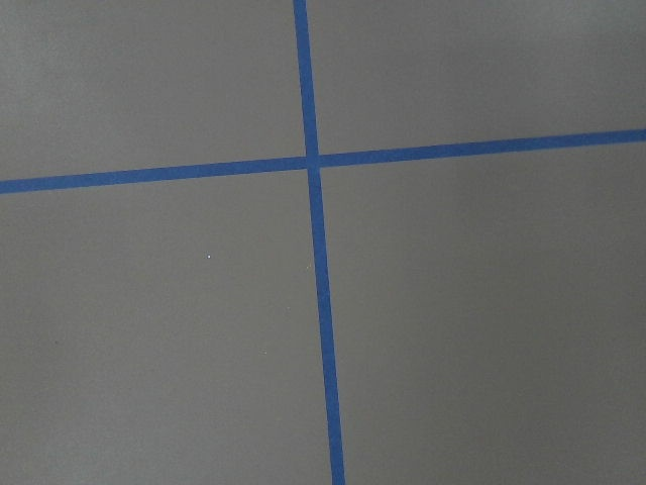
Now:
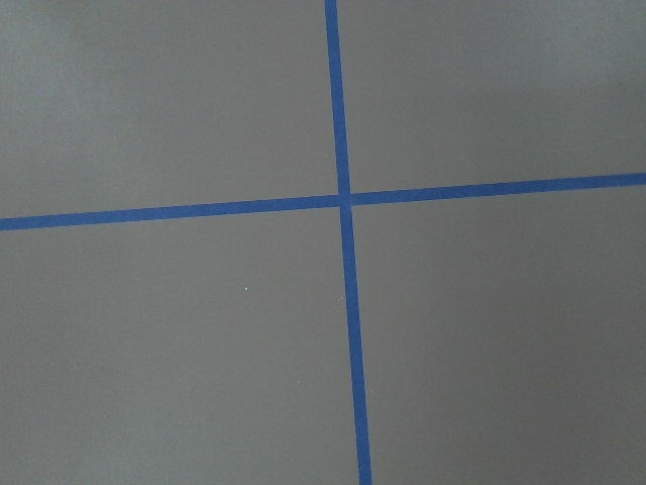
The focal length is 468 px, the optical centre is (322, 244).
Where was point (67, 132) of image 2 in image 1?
[12, 92]
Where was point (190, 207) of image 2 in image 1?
[147, 171]
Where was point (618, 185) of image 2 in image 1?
[597, 143]
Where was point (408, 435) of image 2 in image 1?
[380, 406]
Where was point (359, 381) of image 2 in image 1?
[330, 351]
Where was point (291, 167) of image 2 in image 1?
[255, 127]
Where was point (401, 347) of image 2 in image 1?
[372, 315]
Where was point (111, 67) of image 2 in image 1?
[59, 20]
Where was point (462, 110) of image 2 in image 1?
[436, 65]
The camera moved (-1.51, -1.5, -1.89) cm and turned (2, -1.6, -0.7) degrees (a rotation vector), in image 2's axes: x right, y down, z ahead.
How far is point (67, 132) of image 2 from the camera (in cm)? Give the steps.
Match in image 1: (12, 92)
Lens distortion: small
Without the rotation = (12, 92) rotated by (-2, 1.6, 0.7) degrees = (35, 109)
Disparity in x = 35 - 67 = -32 px
Pixels from centre = 35 - 322 = -287 px
Depth = (focal length * move right - pixels from centre * move ahead) / disparity = (468 * (-1.51) - (-287) * (-1.89)) / (-32) = (-706.68 - 542.43) / (-32) = -1249.11 / (-32) = 39.0 cm
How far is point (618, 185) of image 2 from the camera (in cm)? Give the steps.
Match in image 1: (597, 143)
Lens distortion: small
Without the rotation = (597, 143) rotated by (-2, 1.6, 0.7) degrees = (614, 162)
Disparity in y = 162 - 185 = -23 px
Pixels from centre = 162 - 244 = -82 px
Depth = (focal length * move down - pixels from centre * move ahead) / disparity = (468 * (-1.5) - (-82) * (-1.89)) / (-23) = (-702 - 154.98) / (-23) = -856.98 / (-23) = 37.3 cm
